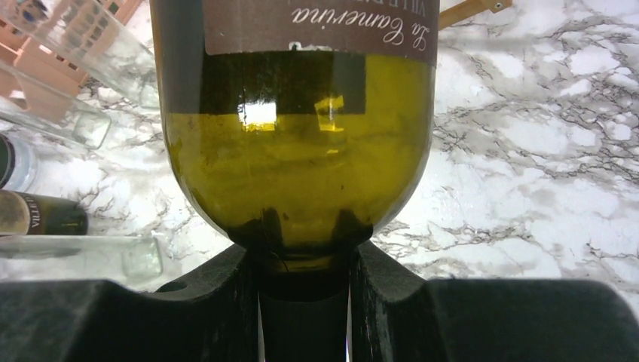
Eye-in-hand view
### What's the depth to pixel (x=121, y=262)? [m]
0.419 metres

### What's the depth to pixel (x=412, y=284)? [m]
0.075 metres

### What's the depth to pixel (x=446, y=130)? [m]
0.413 metres

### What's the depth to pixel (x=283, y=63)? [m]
0.071 metres

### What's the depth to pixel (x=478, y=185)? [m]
0.398 metres

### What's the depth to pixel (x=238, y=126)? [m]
0.076 metres

